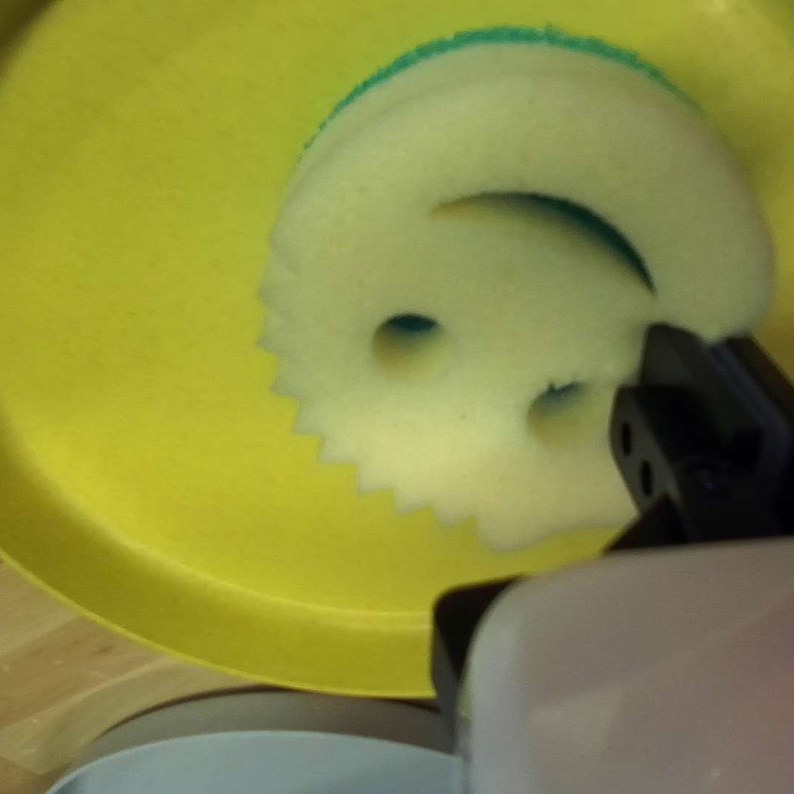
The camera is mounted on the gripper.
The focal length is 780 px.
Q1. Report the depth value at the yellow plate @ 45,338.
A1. 20cm

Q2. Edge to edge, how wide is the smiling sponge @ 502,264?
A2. 8cm

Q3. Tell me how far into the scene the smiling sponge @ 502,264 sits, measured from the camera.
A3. 14cm

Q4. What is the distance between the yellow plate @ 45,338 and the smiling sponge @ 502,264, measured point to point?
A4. 12cm

